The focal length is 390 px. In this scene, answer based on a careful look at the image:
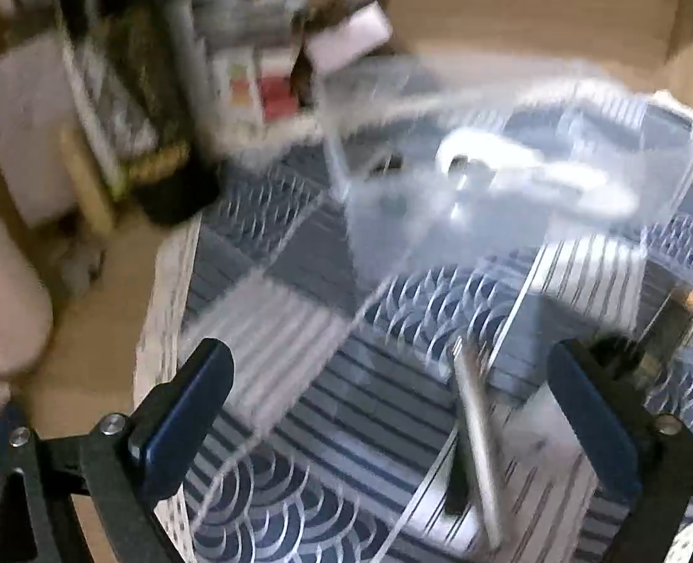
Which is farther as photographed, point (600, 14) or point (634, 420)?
point (600, 14)

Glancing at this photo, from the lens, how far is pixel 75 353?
0.210 m

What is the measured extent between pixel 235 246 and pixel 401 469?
168mm

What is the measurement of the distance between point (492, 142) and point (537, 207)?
0.235 feet

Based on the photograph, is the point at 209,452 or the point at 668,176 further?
the point at 668,176

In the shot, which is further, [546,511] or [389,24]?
[389,24]

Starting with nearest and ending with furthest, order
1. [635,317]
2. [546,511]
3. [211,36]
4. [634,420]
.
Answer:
[634,420] → [546,511] → [635,317] → [211,36]

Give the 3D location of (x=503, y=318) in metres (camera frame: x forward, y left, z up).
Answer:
(0.196, -0.084, -0.022)

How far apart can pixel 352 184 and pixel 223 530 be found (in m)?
0.161

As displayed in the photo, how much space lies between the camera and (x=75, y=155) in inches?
8.90

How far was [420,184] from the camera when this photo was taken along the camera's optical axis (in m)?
0.163

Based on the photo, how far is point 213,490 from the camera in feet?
0.486

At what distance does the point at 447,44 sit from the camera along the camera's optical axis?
0.350 meters

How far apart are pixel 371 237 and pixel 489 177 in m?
0.063

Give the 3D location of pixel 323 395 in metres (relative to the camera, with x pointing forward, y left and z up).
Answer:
(0.179, 0.012, -0.054)

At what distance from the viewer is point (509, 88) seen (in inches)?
12.03

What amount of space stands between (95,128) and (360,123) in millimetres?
216

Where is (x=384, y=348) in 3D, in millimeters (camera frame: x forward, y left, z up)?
(193, -19, -34)

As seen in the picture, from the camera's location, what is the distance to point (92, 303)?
0.236m

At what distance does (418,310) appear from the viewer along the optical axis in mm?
205

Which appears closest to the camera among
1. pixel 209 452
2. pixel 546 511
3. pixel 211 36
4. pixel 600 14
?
pixel 546 511

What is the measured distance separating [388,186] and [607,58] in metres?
0.440

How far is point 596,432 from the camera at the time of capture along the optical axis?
0.237 ft
